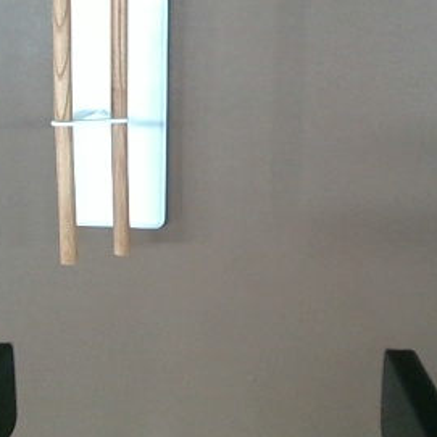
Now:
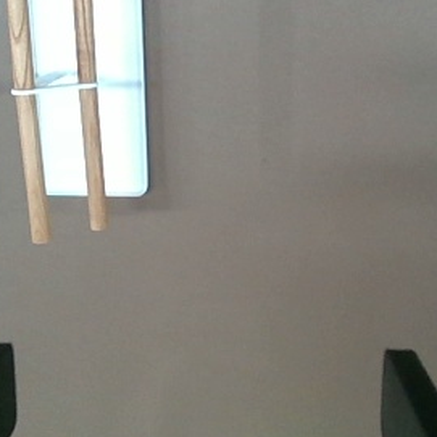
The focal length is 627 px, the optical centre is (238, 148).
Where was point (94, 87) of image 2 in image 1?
[124, 122]
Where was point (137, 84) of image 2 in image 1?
[160, 124]
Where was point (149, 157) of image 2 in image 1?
[167, 192]
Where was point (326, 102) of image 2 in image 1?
[333, 145]
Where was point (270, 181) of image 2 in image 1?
[279, 218]
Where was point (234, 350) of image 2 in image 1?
[240, 381]
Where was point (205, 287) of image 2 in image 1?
[215, 318]
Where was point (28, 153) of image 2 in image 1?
[63, 180]
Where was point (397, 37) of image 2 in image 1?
[399, 88]
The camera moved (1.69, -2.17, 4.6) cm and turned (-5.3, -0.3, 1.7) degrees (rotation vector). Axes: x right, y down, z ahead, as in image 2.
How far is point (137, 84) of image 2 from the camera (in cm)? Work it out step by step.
Match in image 1: (160, 124)
Lens distortion: small
Corrected for the turn = (160, 124) rotated by (5.3, 0.3, -1.7) degrees = (161, 68)
Parallax in x = 161 - 137 = 24 px
Pixels from centre = 161 - 238 = -77 px
Depth = (focal length * move right - pixels from centre * move ahead) / parallax = (627 * 1.69 - (-77) * 4.6) / 24 = (1059.63 - (-354.2)) / 24 = 1413.83 / 24 = 58.9 cm
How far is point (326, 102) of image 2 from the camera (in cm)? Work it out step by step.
Match in image 1: (333, 145)
Lens distortion: small
Corrected for the turn = (333, 145) rotated by (5.3, 0.3, -1.7) degrees = (336, 84)
Parallax in y = 84 - 102 = -18 px
Pixels from centre = 84 - 148 = -64 px
Depth = (focal length * move down - pixels from centre * move ahead) / parallax = (627 * (-2.17) - (-64) * 4.6) / (-18) = (-1360.59 - (-294.4)) / (-18) = -1066.19 / (-18) = 59.2 cm
